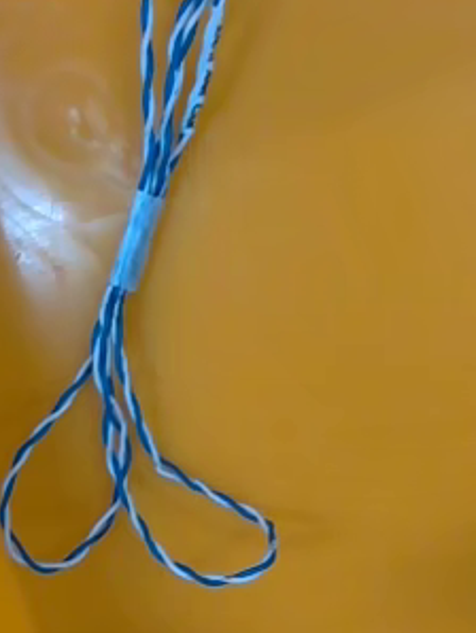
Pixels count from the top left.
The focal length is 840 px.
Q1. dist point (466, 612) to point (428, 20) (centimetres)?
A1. 11.9 cm

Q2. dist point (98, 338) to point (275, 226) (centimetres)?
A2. 4.2 cm

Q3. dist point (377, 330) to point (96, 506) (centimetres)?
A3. 7.2 cm

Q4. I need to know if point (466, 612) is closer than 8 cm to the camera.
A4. No

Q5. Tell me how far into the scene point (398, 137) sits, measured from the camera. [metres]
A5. 0.163 m

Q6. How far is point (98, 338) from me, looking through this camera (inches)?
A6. 6.8 in

